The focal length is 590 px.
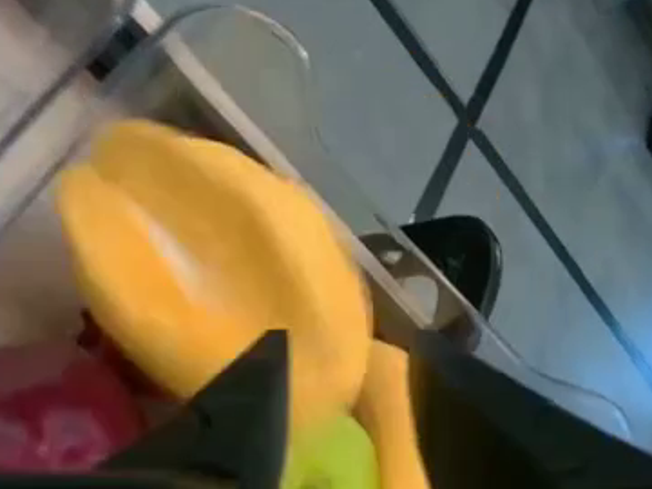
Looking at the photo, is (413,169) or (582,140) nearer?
(413,169)

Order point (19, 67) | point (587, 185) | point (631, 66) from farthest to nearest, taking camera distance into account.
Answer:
1. point (631, 66)
2. point (587, 185)
3. point (19, 67)

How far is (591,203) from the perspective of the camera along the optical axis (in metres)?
2.492

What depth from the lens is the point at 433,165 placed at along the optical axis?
1804mm

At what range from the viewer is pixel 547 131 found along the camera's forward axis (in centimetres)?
233.4

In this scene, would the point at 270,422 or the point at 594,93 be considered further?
the point at 594,93

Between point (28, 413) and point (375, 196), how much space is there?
1.514 metres

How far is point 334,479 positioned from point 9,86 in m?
0.176

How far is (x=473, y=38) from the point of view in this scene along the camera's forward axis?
2084 millimetres

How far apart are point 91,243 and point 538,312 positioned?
2.128m

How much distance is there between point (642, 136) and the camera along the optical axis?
2.973 meters

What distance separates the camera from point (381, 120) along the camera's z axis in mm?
1675

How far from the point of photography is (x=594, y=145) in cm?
260.3

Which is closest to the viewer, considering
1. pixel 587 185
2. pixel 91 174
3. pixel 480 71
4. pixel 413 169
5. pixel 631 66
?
pixel 91 174

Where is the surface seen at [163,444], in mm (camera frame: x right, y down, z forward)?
(-18, 22, 63)

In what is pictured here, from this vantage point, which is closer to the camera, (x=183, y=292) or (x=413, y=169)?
(x=183, y=292)

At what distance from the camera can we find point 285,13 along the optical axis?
4.922 feet

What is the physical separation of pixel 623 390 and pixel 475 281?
8.096 ft

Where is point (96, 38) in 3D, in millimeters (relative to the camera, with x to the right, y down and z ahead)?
(-90, -80, 226)

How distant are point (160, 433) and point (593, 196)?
2.704m

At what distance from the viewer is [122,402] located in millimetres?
132

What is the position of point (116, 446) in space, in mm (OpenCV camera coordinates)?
(-46, 45, 126)

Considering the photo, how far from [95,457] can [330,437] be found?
0.083 metres
